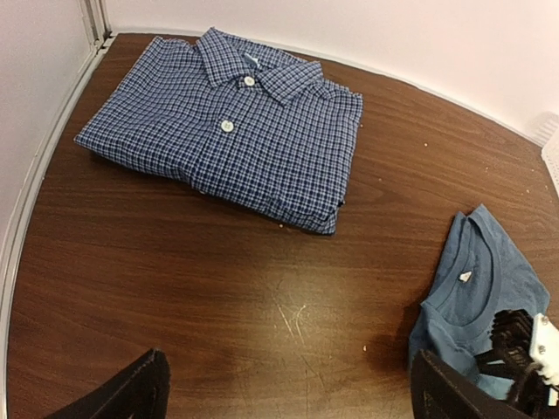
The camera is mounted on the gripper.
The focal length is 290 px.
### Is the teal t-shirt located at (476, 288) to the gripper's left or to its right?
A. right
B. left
A

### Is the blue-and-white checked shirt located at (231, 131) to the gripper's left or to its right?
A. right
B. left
B

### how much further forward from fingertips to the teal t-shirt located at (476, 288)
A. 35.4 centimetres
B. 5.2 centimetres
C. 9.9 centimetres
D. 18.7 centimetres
D

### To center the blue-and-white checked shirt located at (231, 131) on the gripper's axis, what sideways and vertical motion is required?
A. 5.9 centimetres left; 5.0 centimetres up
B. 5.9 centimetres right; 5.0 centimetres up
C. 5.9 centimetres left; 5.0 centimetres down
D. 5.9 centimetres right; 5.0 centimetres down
A

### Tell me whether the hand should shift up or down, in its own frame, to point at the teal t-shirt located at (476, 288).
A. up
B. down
B

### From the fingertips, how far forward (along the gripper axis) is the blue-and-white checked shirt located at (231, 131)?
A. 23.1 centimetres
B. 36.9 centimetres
A

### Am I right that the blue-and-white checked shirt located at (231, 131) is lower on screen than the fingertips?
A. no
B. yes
A

